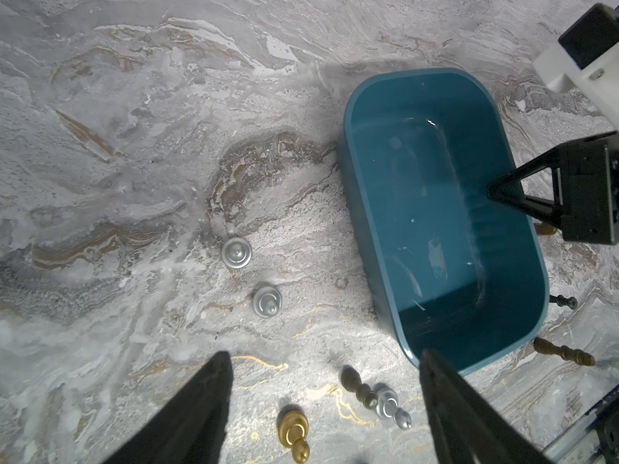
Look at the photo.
Find the gripper displacement, left-right and up-down in the camera view, that aligns it with the brown pawn at 353,384. [centimeters]
Answer: right: 2.1 centimeters; down: 13.4 centimeters
I want to know how far the brown pawn at 353,384 is from the camera. [centimeters]
Answer: approx. 22.5 centimeters
How far left or right of the fingertips is the dark teal storage box at 451,250 in centimeters?
Answer: right: 13.9 centimeters
The dark teal storage box at 451,250 is how far from the camera in centimeters?
Answer: approx. 29.4 centimeters
